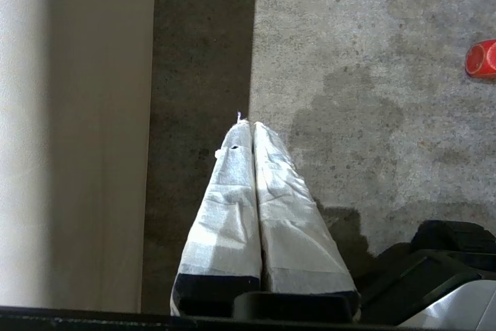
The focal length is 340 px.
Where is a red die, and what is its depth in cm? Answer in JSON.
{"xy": [493, 58], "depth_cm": 49.0}
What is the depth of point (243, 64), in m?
0.553
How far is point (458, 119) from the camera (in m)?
0.546
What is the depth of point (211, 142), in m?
0.562
